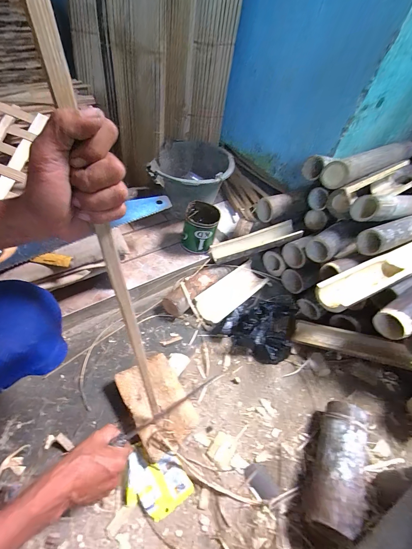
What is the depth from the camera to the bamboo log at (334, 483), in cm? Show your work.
Opposite edges: (356, 405), (327, 541)
True size parallel to the image plane ≈ 24.9 cm
Apparent size = √((356 - 327)² + (541 - 405)²) = 139 px
Focal length ≈ 260 px
Distance from the camera = focal length × true size / apparent size = 260 × 24.9 / 139 = 46.6 cm
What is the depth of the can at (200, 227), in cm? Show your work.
Opposite edges: (206, 202), (192, 253)
True size parallel to the image plane ≈ 15.0 cm
Apparent size = √((206 - 192)² + (253 - 202)²) = 53 px
Distance from the camera = focal length × true size / apparent size = 260 × 15.0 / 53 = 73.6 cm
